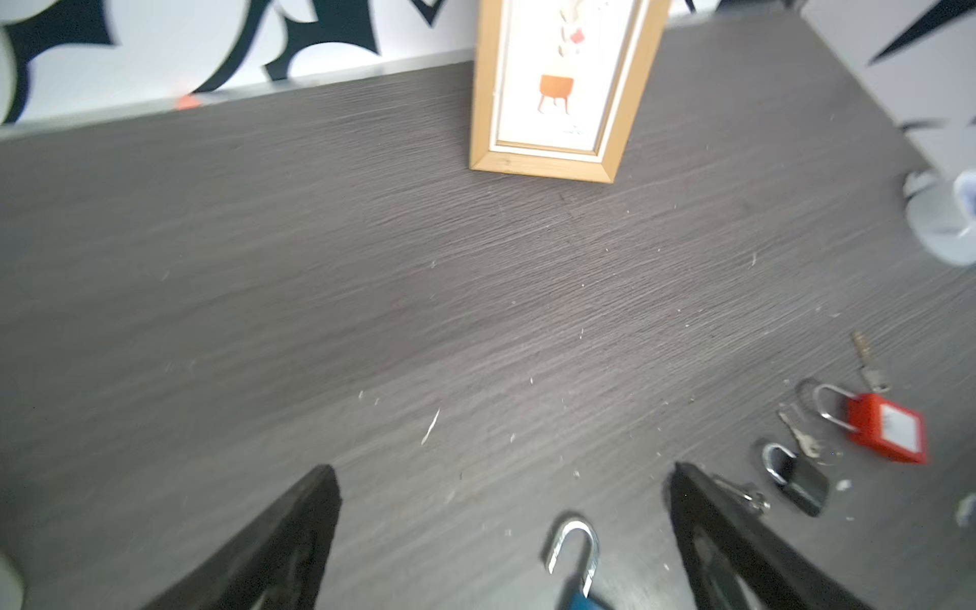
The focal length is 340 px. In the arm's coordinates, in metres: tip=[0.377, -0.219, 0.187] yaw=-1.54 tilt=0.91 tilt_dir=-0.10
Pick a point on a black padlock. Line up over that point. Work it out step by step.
Black padlock: at (804, 484)
Where the gripper would land: (459, 473)
Offset right in the picture ≈ 0.264 m
Offset up in the picture ≈ -0.011 m
Picture right, in the arm's axes = (cos(yaw), sin(yaw)) = (cos(-1.54), sin(-1.54)) = (0.031, -1.000)
Picture up, in the arm's axes = (-sin(yaw), cos(yaw)) = (1.000, 0.031)
Move = offset right × picture right + offset up × picture up = 0.264 × (0.031, -1.000) + (-0.011) × (1.000, 0.031) = (-0.003, -0.264) m
Goal = tip + move = (0.377, -0.219) + (-0.003, -0.264) = (0.374, -0.483) m
Distance to move = √((-0.003)² + (-0.264)²) = 0.264 m
Already lined up (within 0.02 m)? 0.264 ≥ 0.02, so no
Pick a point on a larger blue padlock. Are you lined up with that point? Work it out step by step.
Larger blue padlock: at (581, 526)
Where the gripper would land: (459, 473)
Offset right in the picture ≈ 0.087 m
Offset up in the picture ≈ -0.033 m
Picture right, in the arm's axes = (cos(yaw), sin(yaw)) = (cos(-1.54), sin(-1.54)) = (0.031, -1.000)
Picture up, in the arm's axes = (-sin(yaw), cos(yaw)) = (1.000, 0.031)
Move = offset right × picture right + offset up × picture up = 0.087 × (0.031, -1.000) + (-0.033) × (1.000, 0.031) = (-0.030, -0.088) m
Goal = tip + move = (0.377, -0.219) + (-0.030, -0.088) = (0.347, -0.307) m
Distance to move = √((-0.030)² + (-0.088)²) = 0.093 m
Lined up (within 0.02 m)? 0.093 ≥ 0.02, so no
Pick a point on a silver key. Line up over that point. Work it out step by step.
Silver key: at (811, 448)
Where the gripper would land: (459, 473)
Offset right in the picture ≈ 0.291 m
Offset up in the picture ≈ 0.013 m
Picture right, in the arm's axes = (cos(yaw), sin(yaw)) = (cos(-1.54), sin(-1.54)) = (0.031, -1.000)
Picture up, in the arm's axes = (-sin(yaw), cos(yaw)) = (1.000, 0.031)
Move = offset right × picture right + offset up × picture up = 0.291 × (0.031, -1.000) + 0.013 × (1.000, 0.031) = (0.022, -0.291) m
Goal = tip + move = (0.377, -0.219) + (0.022, -0.291) = (0.399, -0.510) m
Distance to move = √(0.022² + (-0.291)²) = 0.292 m
Already lined up (within 0.02 m)? 0.292 ≥ 0.02, so no
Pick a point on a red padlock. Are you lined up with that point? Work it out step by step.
Red padlock: at (886, 426)
Where the gripper would land: (459, 473)
Offset right in the picture ≈ 0.343 m
Offset up in the picture ≈ 0.026 m
Picture right, in the arm's axes = (cos(yaw), sin(yaw)) = (cos(-1.54), sin(-1.54)) = (0.031, -1.000)
Picture up, in the arm's axes = (-sin(yaw), cos(yaw)) = (1.000, 0.031)
Move = offset right × picture right + offset up × picture up = 0.343 × (0.031, -1.000) + 0.026 × (1.000, 0.031) = (0.037, -0.342) m
Goal = tip + move = (0.377, -0.219) + (0.037, -0.342) = (0.414, -0.561) m
Distance to move = √(0.037² + (-0.342)²) = 0.344 m
Lined up (within 0.02 m)? 0.344 ≥ 0.02, so no
